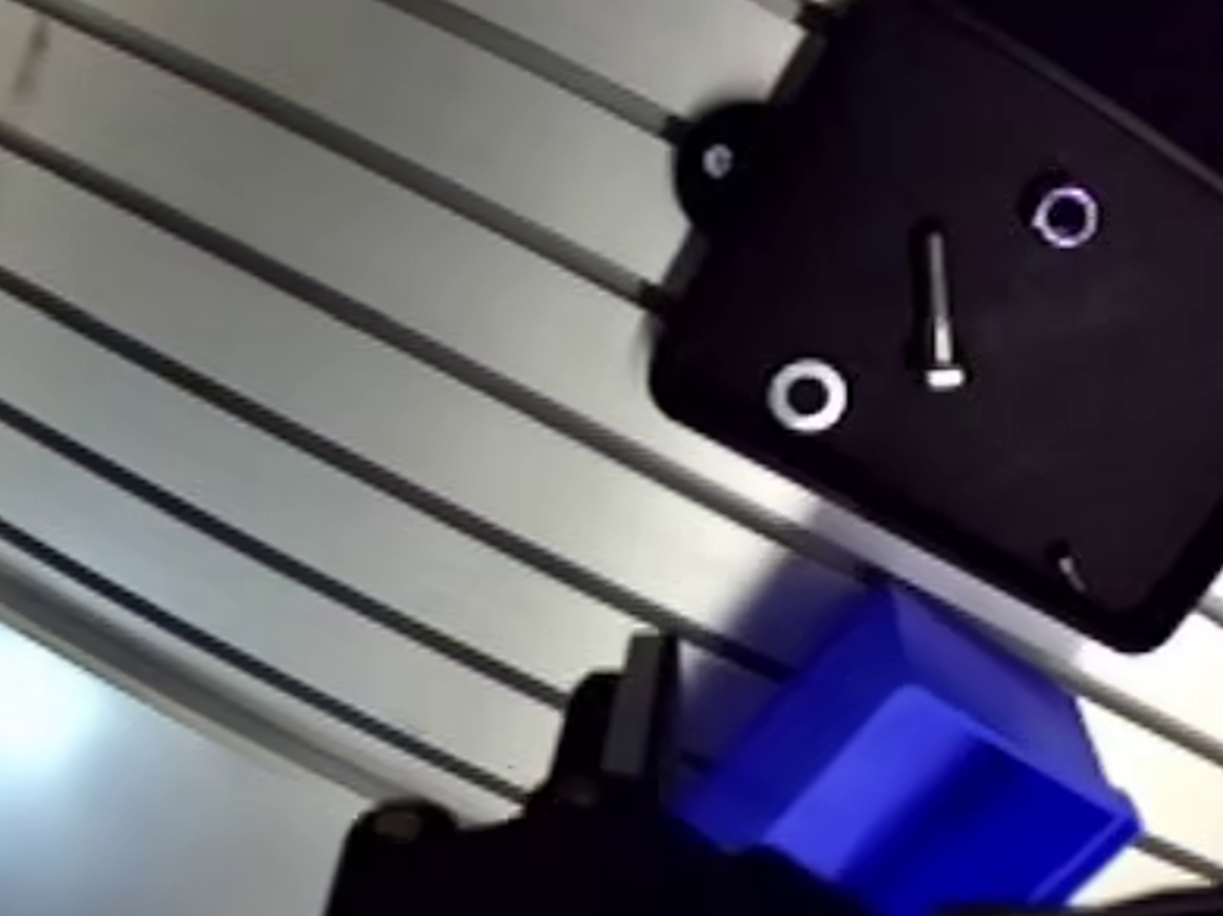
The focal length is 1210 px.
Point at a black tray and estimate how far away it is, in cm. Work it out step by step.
Location: (1164, 346)
Edges: (866, 514), (1116, 111)
Span in pixels = √((1116 − 866)² + (514 − 111)²) = 474 px
Physical span ≈ 14.9 cm
Distance from the camera = focal length × physical span / span in pixels = 1210 × 14.9 / 474 = 38.0 cm
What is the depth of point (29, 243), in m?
0.355
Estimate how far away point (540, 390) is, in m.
0.380
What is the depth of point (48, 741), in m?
0.434
